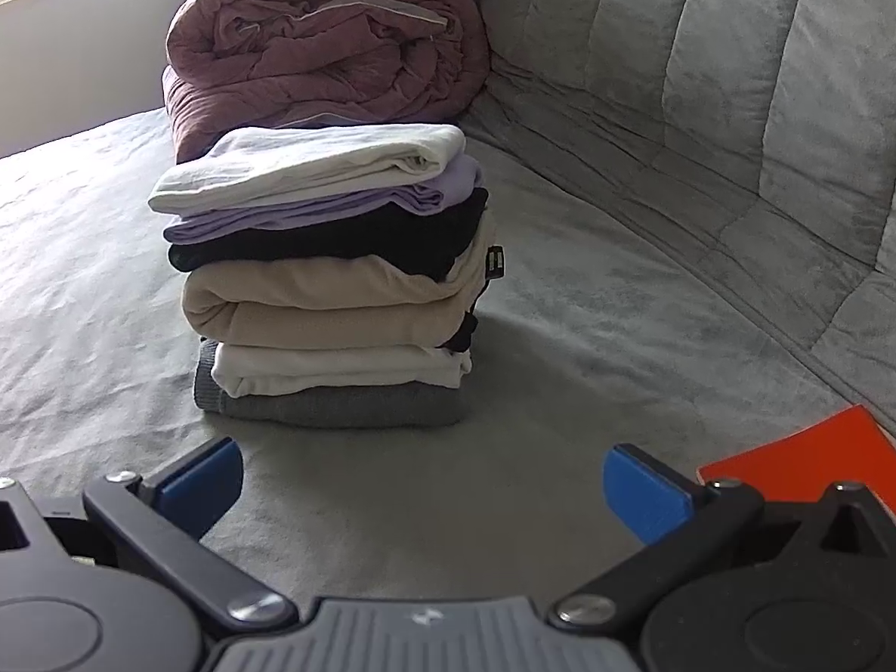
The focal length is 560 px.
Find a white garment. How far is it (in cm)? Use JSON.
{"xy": [239, 369], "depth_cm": 36.5}
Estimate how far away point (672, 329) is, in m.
0.430
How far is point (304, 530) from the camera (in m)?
0.317
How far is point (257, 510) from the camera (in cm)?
32.9
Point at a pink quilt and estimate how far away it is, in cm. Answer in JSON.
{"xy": [269, 44], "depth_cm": 74.1}
